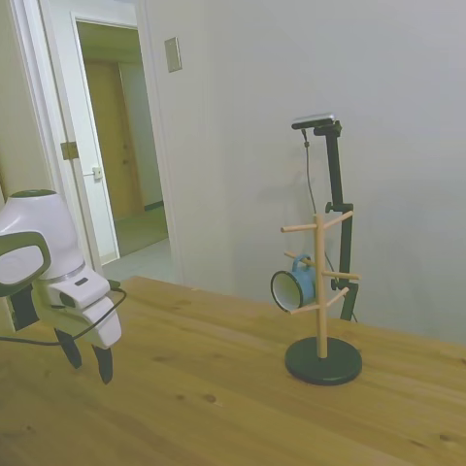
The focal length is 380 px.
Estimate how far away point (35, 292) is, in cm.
68.5
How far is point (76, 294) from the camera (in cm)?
58.1
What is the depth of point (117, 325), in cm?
61.5
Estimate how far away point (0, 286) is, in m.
0.51
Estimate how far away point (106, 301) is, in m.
0.61
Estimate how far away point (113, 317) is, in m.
0.61
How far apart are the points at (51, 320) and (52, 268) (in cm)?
15.0
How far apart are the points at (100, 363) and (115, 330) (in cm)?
8.4
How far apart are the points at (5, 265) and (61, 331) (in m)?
0.23
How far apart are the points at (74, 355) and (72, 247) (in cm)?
24.3
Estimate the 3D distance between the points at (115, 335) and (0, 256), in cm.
21.3
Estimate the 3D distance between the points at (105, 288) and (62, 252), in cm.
8.6
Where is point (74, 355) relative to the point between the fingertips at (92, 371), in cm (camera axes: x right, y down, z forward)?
-3.8, -2.4, 1.4
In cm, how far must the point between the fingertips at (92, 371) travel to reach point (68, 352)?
5.7
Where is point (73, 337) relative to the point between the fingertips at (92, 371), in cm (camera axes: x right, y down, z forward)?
-3.9, -6.1, 0.9
